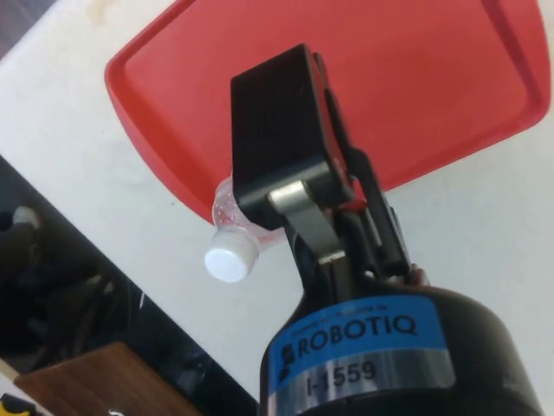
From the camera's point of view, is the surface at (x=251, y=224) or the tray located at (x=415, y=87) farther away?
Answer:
the tray located at (x=415, y=87)
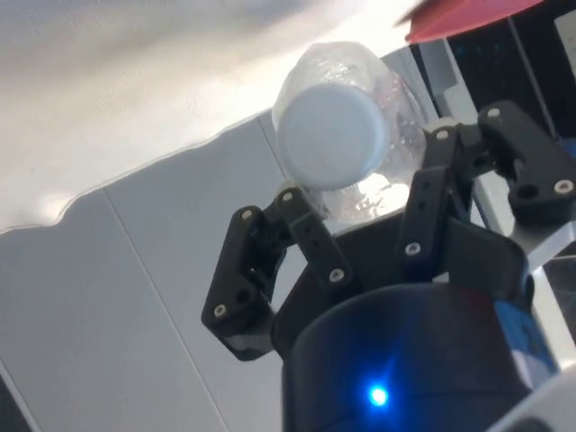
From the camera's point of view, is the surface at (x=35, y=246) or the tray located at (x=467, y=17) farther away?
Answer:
the surface at (x=35, y=246)
